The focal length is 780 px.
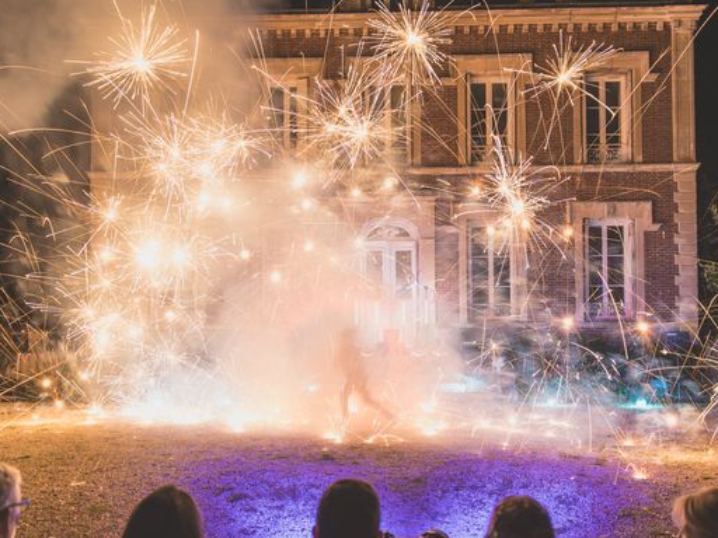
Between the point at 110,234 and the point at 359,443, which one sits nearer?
the point at 359,443

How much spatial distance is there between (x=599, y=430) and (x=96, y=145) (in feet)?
41.0

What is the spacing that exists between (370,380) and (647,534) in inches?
302

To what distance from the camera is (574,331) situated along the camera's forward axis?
1624 cm

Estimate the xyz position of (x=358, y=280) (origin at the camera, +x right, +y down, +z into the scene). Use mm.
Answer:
(-16, 255, 16612)

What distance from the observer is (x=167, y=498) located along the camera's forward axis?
2.35m

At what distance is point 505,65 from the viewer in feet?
55.6

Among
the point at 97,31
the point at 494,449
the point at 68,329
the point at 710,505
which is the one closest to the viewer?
the point at 710,505

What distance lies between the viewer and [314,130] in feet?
57.2

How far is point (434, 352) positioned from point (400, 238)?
273 centimetres

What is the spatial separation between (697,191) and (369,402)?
13094 millimetres

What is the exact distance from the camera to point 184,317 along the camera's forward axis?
16226 millimetres

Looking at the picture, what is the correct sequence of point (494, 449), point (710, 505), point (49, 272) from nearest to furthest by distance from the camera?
point (710, 505) → point (494, 449) → point (49, 272)

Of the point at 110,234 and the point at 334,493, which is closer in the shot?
the point at 334,493

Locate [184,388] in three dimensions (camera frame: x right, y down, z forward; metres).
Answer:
(-3.15, 2.16, 14.02)

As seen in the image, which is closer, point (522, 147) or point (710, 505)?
point (710, 505)

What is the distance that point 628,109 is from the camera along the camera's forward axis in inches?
673

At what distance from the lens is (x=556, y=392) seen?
1395 cm

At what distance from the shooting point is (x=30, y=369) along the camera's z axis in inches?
575

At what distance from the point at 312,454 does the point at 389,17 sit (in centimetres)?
1107

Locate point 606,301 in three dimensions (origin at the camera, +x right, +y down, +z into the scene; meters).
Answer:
(5.29, 0.71, 16.86)

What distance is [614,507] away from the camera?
634cm

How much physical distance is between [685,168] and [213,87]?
1008 cm
